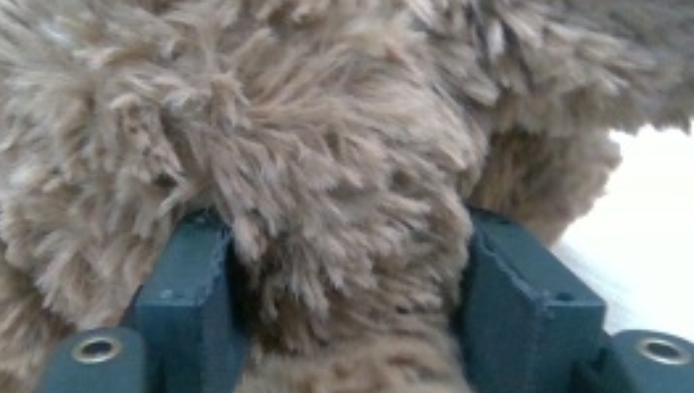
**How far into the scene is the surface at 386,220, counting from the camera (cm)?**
Somewhere near 8.6 cm.

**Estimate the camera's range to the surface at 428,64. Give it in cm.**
Around 8.6 cm.

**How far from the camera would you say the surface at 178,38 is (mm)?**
Roughly 85 mm.

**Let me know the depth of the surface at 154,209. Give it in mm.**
It's roughly 90 mm from the lens.

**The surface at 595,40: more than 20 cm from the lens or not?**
no

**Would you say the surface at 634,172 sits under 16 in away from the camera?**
yes

